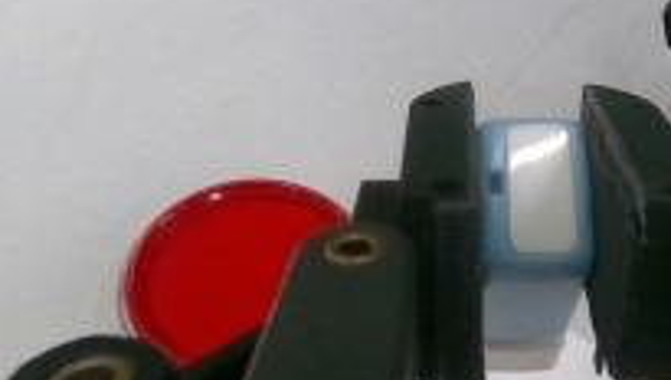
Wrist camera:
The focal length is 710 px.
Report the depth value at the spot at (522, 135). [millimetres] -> About 103 millimetres
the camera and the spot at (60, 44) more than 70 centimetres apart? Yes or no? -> No
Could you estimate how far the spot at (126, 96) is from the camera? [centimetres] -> About 31.0 centimetres
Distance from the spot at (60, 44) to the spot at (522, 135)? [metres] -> About 0.272 metres
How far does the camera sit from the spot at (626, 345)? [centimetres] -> About 8.5 centimetres
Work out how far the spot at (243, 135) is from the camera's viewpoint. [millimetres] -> About 296 millimetres
